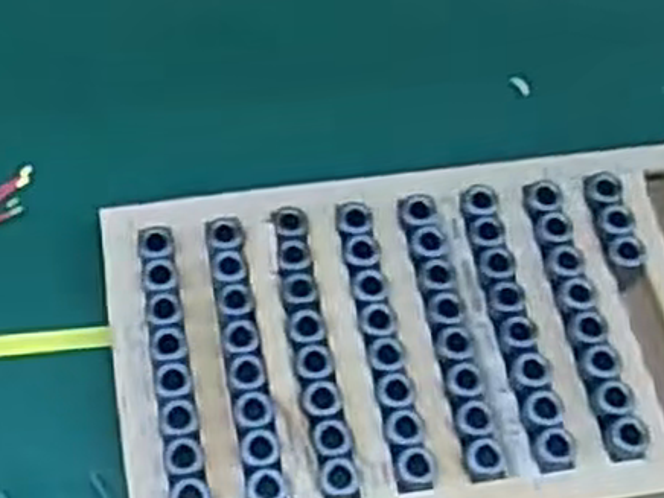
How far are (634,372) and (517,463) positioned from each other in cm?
7.1

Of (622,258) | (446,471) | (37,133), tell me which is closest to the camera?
(446,471)

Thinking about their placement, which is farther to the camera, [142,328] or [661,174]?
[661,174]

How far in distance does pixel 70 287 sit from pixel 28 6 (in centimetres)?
30.0

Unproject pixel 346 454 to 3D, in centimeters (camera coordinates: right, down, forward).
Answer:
(0.6, 8.6, 46.5)

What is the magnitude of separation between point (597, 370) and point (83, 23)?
42.6 centimetres

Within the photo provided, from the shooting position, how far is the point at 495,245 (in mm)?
518

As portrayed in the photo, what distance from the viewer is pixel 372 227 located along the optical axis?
520 mm

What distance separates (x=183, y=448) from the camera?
459mm

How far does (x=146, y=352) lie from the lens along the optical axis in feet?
1.592

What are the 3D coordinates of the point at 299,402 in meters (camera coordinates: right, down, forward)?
(-0.014, 0.066, 0.475)

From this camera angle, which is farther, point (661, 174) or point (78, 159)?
point (78, 159)

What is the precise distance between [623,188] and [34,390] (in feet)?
0.960

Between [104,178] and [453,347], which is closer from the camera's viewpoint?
[453,347]

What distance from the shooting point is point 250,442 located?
464 millimetres

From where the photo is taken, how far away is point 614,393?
48.7 centimetres

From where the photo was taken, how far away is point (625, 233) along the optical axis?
1.733 feet

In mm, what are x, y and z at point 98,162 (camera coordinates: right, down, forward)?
(-156, -58, 738)

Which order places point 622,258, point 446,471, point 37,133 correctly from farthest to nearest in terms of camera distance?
point 37,133, point 622,258, point 446,471

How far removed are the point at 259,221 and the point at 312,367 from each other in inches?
3.01

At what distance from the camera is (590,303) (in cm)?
50.8

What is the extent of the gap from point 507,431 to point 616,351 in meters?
0.062

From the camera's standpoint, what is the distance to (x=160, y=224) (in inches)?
20.27
